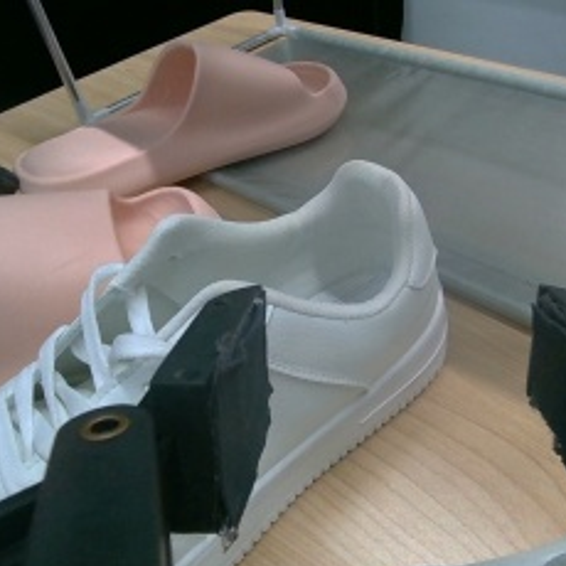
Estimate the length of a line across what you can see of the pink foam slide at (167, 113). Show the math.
Real size ≈ 24.6 cm
Edges: (18, 161), (322, 64)
Apparent size = √((322 - 18)² + (161 - 64)²) = 319 px
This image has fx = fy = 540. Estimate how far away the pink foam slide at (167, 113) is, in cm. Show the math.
Depth = focal length · real size / apparent size = 540 · 24.6 / 319 = 41.6 cm
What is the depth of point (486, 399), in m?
0.26
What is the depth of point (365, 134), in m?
0.44
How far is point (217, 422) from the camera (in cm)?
7.1
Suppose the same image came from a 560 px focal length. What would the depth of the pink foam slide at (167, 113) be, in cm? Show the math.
Depth = focal length · real size / apparent size = 560 · 24.6 / 319 = 43.2 cm
